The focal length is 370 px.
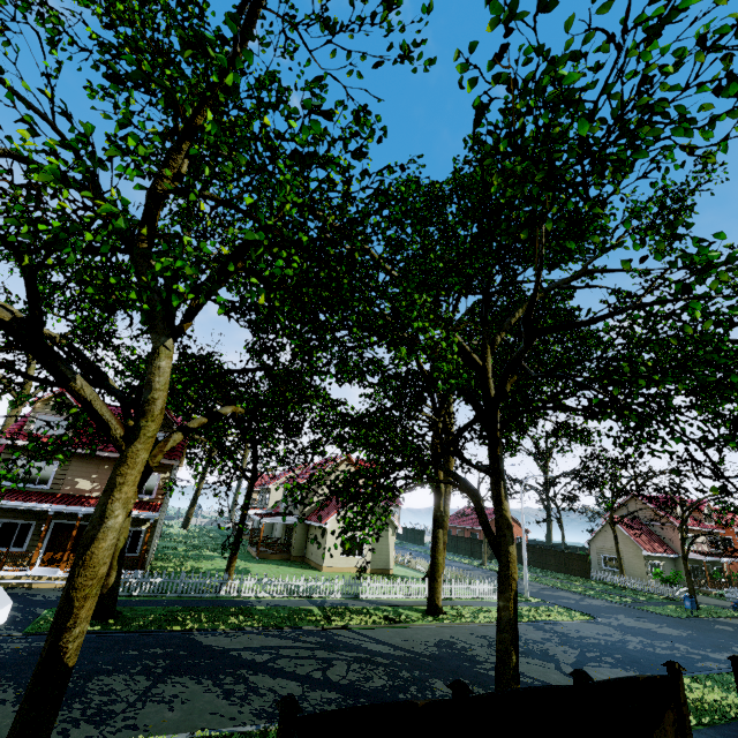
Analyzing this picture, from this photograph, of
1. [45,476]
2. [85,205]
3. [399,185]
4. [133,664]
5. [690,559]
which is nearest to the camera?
[85,205]

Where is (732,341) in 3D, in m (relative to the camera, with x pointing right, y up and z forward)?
(16.98, 1.26, 17.22)

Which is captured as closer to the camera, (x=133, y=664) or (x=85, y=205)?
(x=85, y=205)

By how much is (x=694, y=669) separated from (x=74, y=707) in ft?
71.9

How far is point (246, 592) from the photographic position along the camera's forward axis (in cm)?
1889

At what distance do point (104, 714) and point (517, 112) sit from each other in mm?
16763

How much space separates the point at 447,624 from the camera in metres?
18.2

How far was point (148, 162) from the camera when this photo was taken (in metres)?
10.1

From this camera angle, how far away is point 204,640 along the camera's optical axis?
43.1 ft

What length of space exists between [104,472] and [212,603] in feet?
32.3

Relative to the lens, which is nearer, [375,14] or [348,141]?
[375,14]

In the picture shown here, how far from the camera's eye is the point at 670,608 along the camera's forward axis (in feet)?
91.7

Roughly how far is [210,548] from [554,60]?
127 ft

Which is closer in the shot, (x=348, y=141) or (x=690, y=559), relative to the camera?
(x=348, y=141)

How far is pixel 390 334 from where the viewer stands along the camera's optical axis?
998 centimetres

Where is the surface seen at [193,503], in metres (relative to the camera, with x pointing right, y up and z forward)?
(-22.13, -16.91, 46.44)

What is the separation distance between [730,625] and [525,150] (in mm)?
35904

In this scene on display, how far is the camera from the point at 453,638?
1616 cm

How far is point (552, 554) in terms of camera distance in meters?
42.9

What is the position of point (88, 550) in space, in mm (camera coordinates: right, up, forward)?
(-4824, -3120, 6340)

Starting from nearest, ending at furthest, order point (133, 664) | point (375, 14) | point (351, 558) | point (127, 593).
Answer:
1. point (375, 14)
2. point (133, 664)
3. point (127, 593)
4. point (351, 558)

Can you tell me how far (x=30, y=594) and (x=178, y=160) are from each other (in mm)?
19145

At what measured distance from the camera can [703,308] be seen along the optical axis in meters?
6.32
